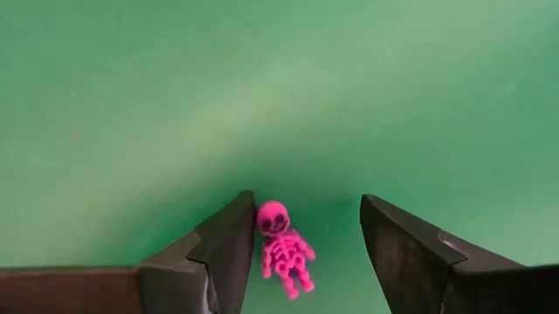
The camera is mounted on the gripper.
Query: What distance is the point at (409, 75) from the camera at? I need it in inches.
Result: I'd say 4.2 inches.
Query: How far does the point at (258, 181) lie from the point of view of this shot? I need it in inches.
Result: That's 4.1 inches.
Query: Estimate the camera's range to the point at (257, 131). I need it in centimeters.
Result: I'd say 10.2 centimeters.
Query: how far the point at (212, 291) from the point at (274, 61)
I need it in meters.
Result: I get 0.076 meters.
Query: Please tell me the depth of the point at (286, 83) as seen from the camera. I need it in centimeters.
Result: Around 10.2 centimeters.
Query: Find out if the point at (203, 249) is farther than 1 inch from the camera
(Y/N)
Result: Y
